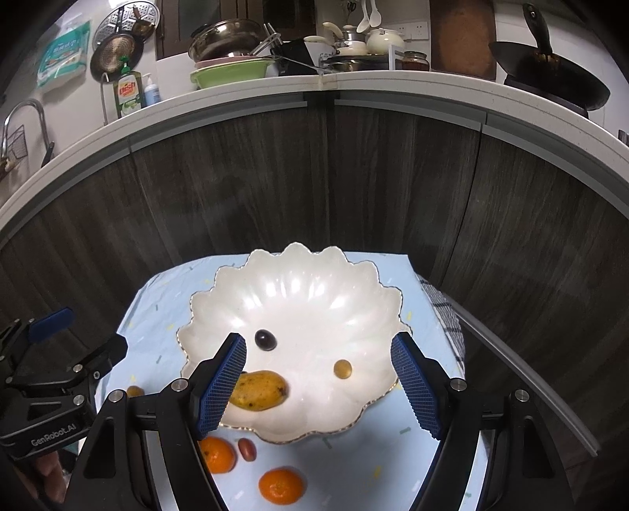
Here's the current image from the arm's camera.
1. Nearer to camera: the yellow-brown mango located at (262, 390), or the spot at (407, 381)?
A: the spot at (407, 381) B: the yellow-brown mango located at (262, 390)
A
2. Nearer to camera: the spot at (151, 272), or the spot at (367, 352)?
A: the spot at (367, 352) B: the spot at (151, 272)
A
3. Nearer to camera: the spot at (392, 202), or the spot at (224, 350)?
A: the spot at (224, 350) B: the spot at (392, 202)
A
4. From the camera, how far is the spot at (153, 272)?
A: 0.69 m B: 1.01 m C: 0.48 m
C
